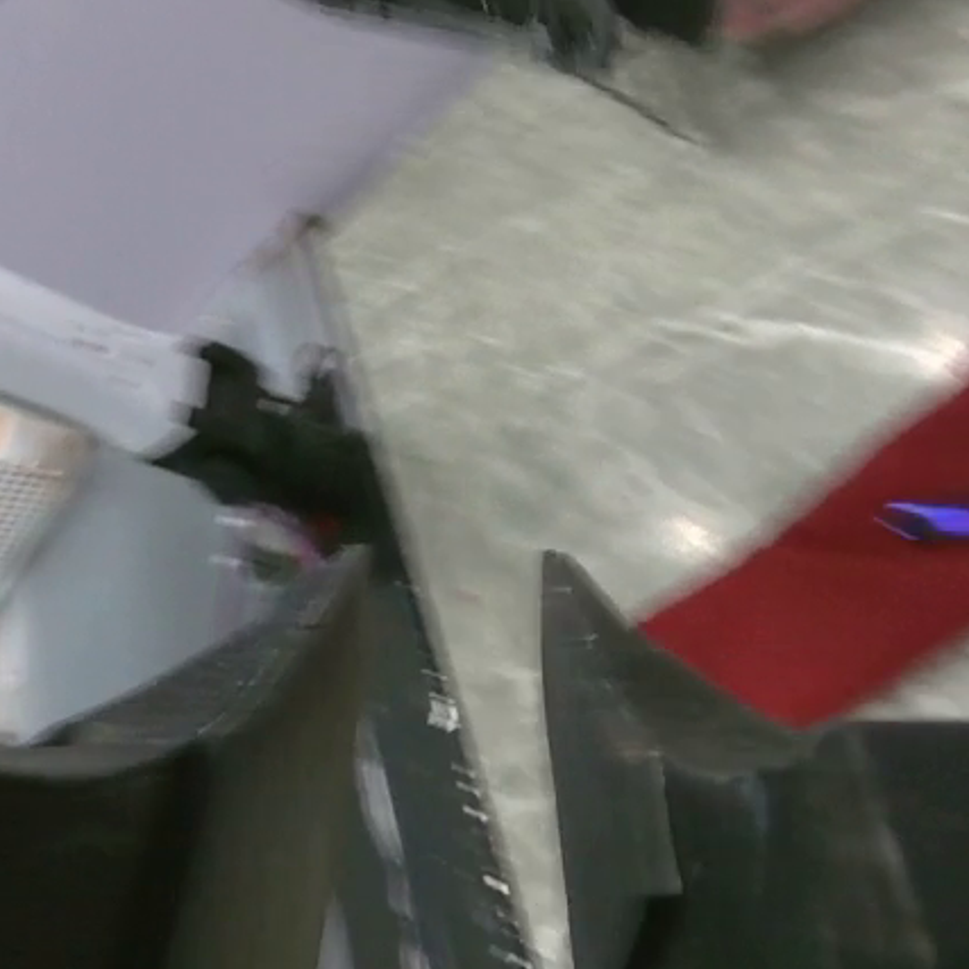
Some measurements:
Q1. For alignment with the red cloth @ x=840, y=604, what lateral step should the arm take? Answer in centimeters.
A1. 15.6 cm to the right

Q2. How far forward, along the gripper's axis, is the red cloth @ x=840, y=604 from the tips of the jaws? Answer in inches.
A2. 4.5 in

